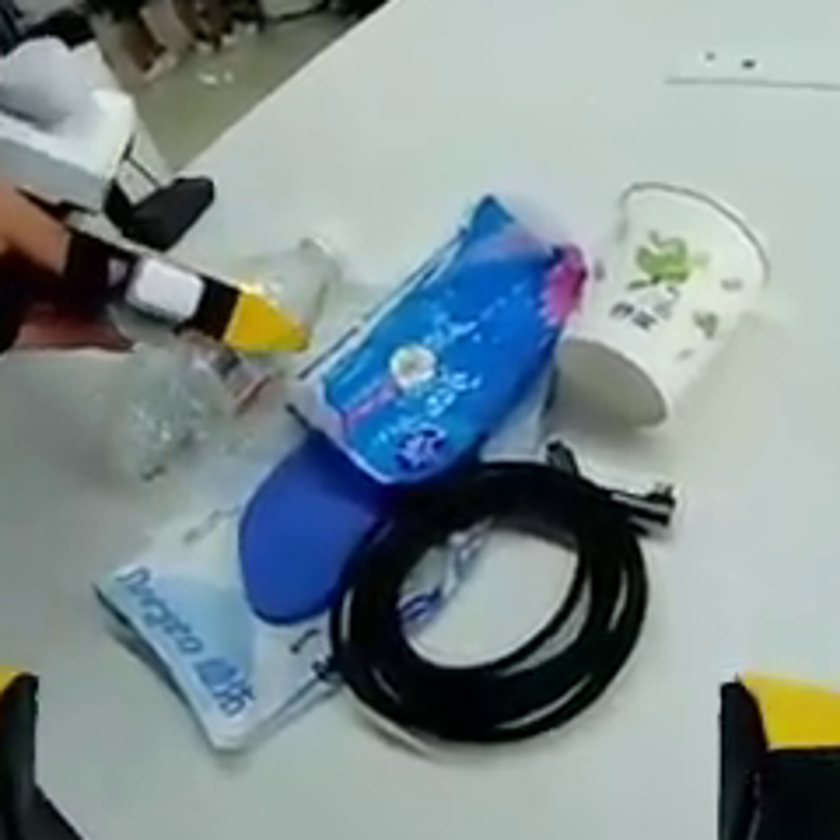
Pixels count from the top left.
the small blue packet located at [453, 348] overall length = 13 centimetres
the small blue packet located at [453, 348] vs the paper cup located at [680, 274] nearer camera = The paper cup
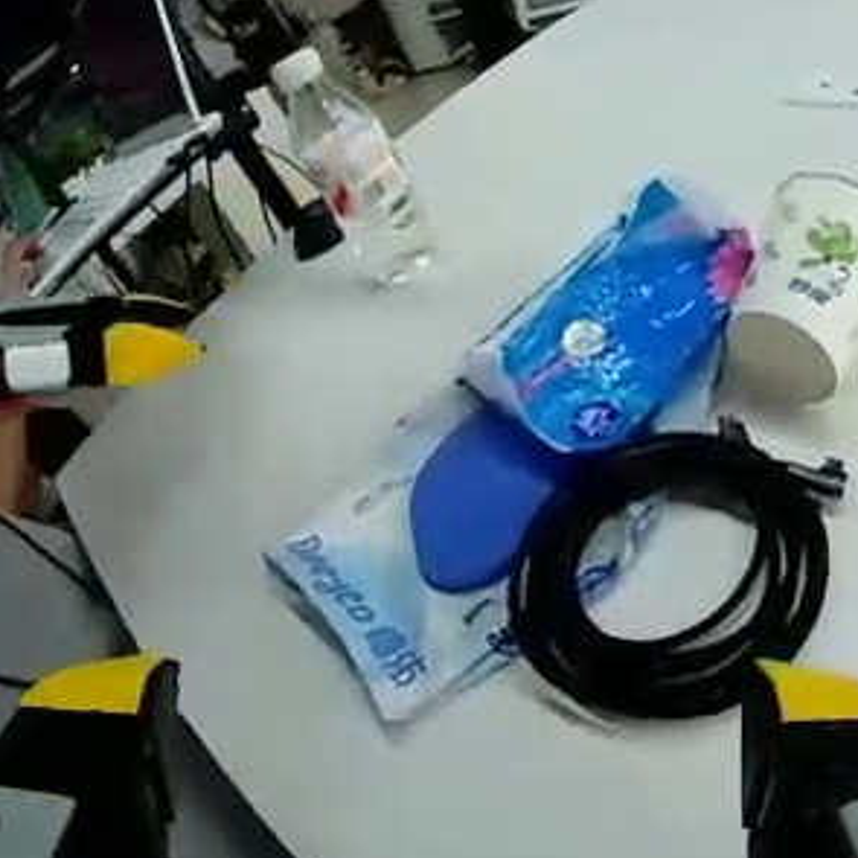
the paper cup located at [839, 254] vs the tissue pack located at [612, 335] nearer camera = The paper cup
